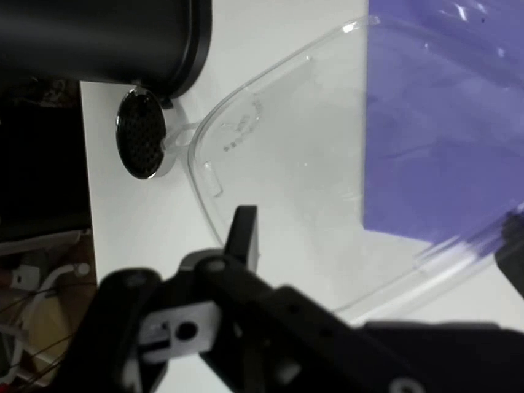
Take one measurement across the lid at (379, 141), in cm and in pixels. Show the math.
Actual size ≈ 19.8 cm
Opposite edges: (307, 46), (476, 268)
Size in the image = sqrt((476 - 307)^2 + (268 - 46)^2) = 279 px
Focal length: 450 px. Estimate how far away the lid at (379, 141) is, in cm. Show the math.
Distance from the camera = focal length * actual size / size in the image = 450 * 19.8 / 279 = 31.9 cm
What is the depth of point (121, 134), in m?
0.480
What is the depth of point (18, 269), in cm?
207.1
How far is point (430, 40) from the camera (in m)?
0.284
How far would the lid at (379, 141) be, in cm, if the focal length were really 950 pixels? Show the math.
Distance from the camera = focal length * actual size / size in the image = 950 * 19.8 / 279 = 67.4 cm
